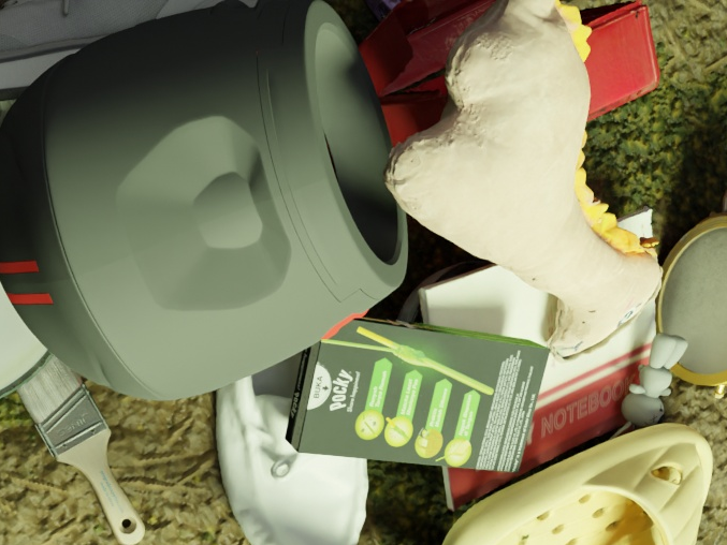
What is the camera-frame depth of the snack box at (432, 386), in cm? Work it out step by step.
Opposite edges: (297, 380), (534, 409)
True size across the view ~ 14.2 cm
Size in pixels = sqrt((534 - 297)**2 + (409 - 380)**2) = 239 px
Focal length ~ 990 px
Depth = focal length * true size / size in pixels = 990 * 14.2 / 239 = 58.8 cm
